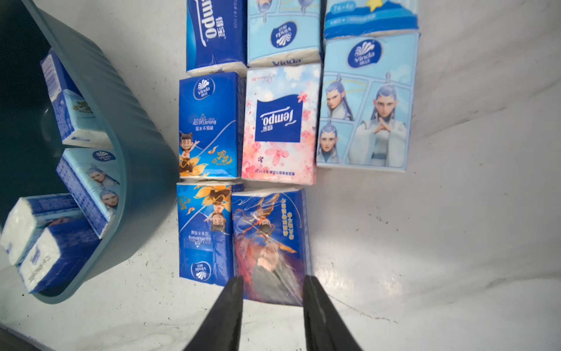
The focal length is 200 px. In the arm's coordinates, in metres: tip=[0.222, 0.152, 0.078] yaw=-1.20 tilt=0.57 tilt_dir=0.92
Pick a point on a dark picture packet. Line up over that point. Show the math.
Dark picture packet: at (268, 231)
Where the gripper would land: (290, 258)
Offset right in the picture ≈ -0.016 m
Offset up in the picture ≈ 0.015 m
Picture right, in the arm's axes = (cos(yaw), sin(yaw)) = (cos(-1.20), sin(-1.20)) = (0.362, -0.932)
Picture up, in the arm's axes = (-sin(yaw), cos(yaw)) = (0.932, 0.362)
Move = offset right × picture right + offset up × picture up = -0.016 × (0.362, -0.932) + 0.015 × (0.932, 0.362) = (0.008, 0.020) m
Target = tip + move = (0.222, 0.152) + (0.008, 0.020) = (0.230, 0.172) m
Distance to move = √(0.008² + 0.020²) = 0.022 m
Lined up before moving (within 0.02 m)? 0.022 ≥ 0.02, so no
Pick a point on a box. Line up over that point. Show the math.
Box: at (133, 170)
Where the gripper would land: (290, 258)
Offset right in the picture ≈ -0.103 m
Offset up in the picture ≈ 0.053 m
Picture right, in the arm's axes = (cos(yaw), sin(yaw)) = (cos(-1.20), sin(-1.20)) = (0.362, -0.932)
Picture up, in the arm's axes = (-sin(yaw), cos(yaw)) = (0.932, 0.362)
Move = offset right × picture right + offset up × picture up = -0.103 × (0.362, -0.932) + 0.053 × (0.932, 0.362) = (0.012, 0.115) m
Target = tip + move = (0.222, 0.152) + (0.012, 0.115) = (0.234, 0.267) m
Distance to move = √(0.012² + 0.115²) = 0.116 m
Lined up before moving (within 0.02 m)? 0.116 ≥ 0.02, so no
